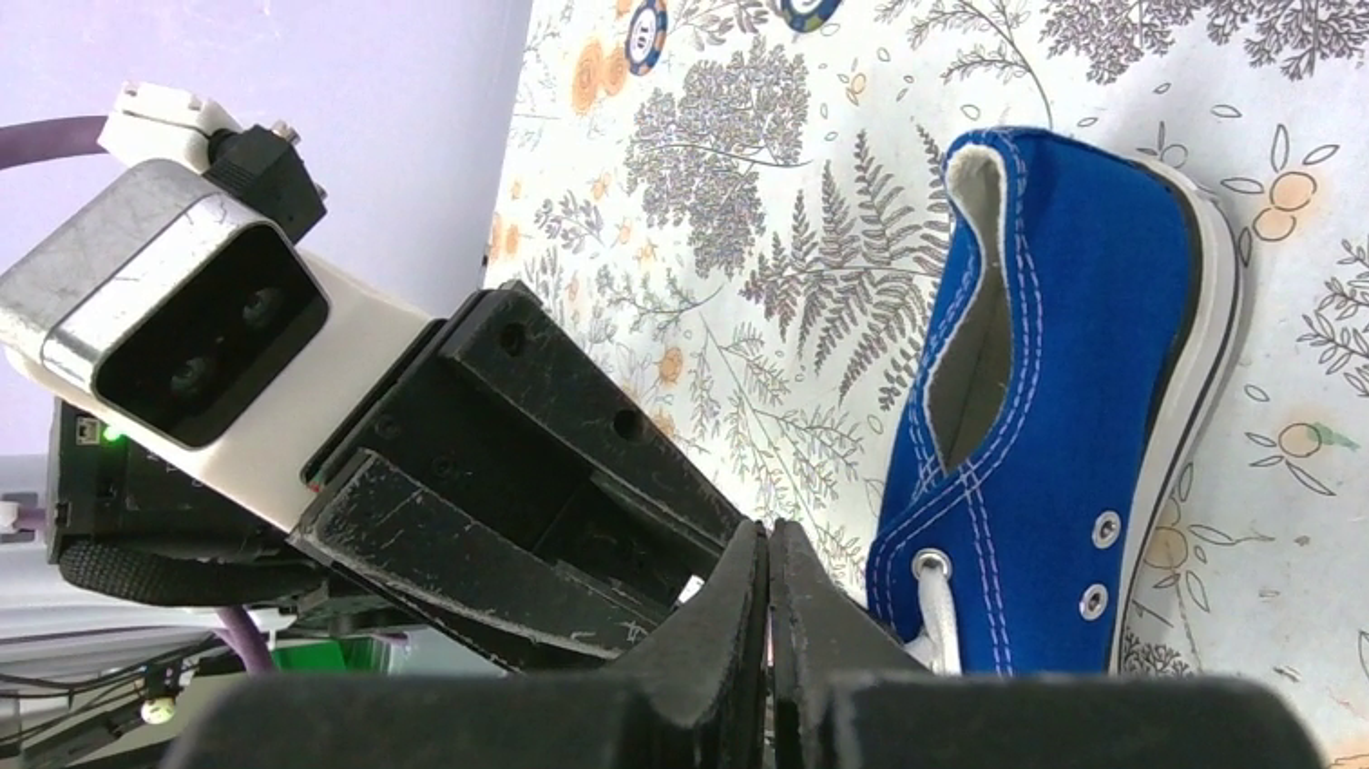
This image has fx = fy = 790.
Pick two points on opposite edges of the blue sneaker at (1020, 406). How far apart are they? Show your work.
Real size ~ 7.4 cm
Opposite edges: (913, 386), (1192, 440)
Apparent size = sqrt((1192 - 913)**2 + (440 - 386)**2) = 284 px
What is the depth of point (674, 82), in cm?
39.9
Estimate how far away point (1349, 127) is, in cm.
17.4
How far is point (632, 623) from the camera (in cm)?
17.1
